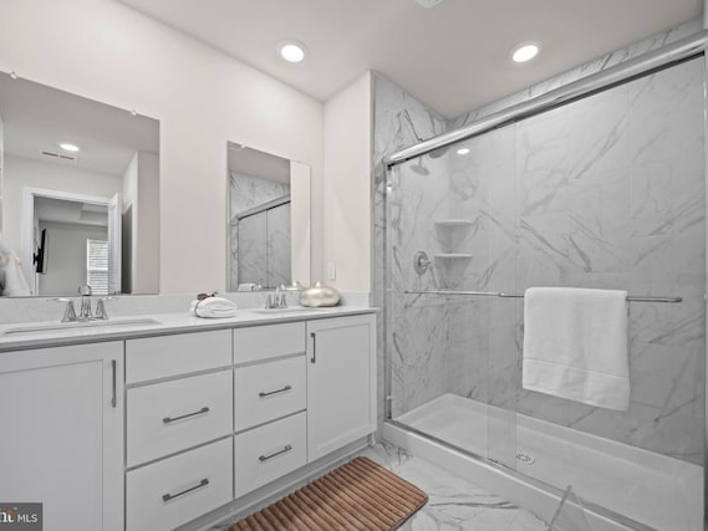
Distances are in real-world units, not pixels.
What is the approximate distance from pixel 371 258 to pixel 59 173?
5.50 feet

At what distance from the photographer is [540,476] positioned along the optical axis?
62.0 inches

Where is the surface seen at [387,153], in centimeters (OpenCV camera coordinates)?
(24, -80, 228)

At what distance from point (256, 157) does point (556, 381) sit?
7.06ft

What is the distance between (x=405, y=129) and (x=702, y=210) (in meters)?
1.72

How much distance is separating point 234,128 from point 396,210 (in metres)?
1.19

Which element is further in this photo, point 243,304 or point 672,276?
point 243,304

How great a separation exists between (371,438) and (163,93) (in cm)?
238

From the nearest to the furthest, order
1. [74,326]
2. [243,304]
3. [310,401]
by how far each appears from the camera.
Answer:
[74,326] < [310,401] < [243,304]

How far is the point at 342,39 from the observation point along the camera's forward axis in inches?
74.4

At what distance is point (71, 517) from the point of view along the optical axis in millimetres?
1023

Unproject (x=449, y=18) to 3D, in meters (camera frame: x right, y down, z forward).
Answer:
(0.52, -1.34, 1.73)

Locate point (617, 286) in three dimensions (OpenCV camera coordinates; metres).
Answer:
(1.34, 0.11, 1.63)

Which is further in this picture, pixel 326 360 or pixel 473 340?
pixel 473 340

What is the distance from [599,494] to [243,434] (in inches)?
64.9

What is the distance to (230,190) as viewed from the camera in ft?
6.66

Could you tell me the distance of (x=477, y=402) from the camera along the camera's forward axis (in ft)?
7.22

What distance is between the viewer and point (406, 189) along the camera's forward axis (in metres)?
2.32

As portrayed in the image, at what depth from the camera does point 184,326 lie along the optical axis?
1254 mm

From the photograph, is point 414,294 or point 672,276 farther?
point 414,294

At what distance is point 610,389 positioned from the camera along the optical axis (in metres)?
1.37

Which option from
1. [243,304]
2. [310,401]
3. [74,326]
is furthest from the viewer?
[243,304]

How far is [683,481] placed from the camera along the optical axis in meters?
1.45
